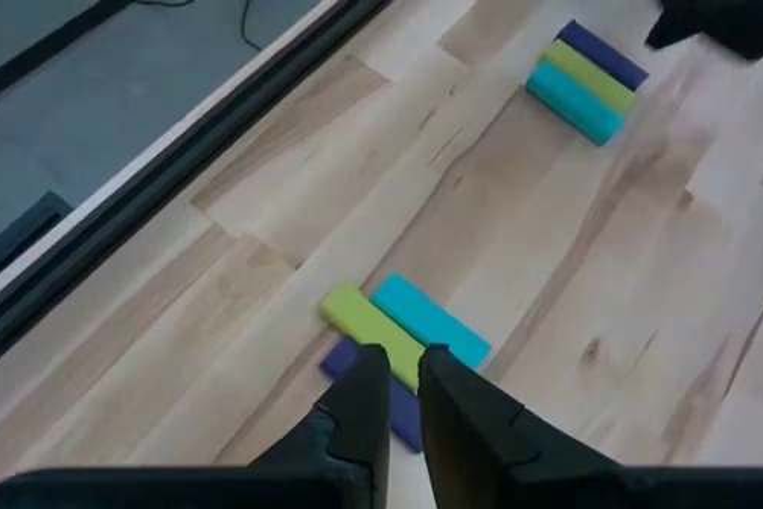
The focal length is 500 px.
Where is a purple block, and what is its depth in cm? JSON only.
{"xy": [574, 35], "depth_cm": 38.9}
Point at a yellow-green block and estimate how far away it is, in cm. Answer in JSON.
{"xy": [608, 90], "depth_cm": 37.3}
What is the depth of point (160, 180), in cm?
31.5
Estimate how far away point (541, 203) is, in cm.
35.1
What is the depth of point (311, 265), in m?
0.321
